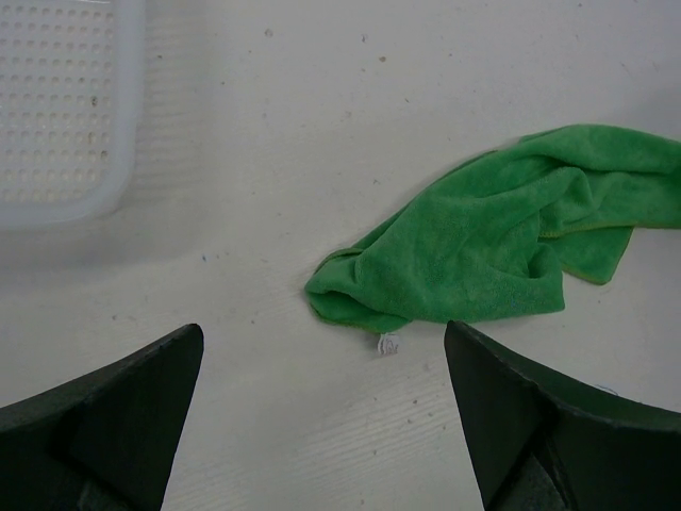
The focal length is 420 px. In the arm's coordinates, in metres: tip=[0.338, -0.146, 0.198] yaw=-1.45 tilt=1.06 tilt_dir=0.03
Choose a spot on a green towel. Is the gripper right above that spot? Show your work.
Green towel: at (479, 249)
Spot straight below the gripper: (297, 340)
Offset right in the image ≈ 0.143 m
Offset up in the image ≈ 0.071 m
Image right, in the arm's axes = (cos(yaw), sin(yaw)) = (cos(-1.45), sin(-1.45)) = (0.121, -0.993)
Image up, in the arm's axes = (-sin(yaw), cos(yaw)) = (0.993, 0.121)
Move = offset right × image right + offset up × image up = 0.143 × (0.121, -0.993) + 0.071 × (0.993, 0.121) = (0.088, -0.133) m
Goal = tip + move = (0.338, -0.146) + (0.088, -0.133) = (0.426, -0.279) m
Distance to move = √(0.088² + (-0.133)²) = 0.159 m
Lined up (within 0.02 m)? 0.159 ≥ 0.02, so no
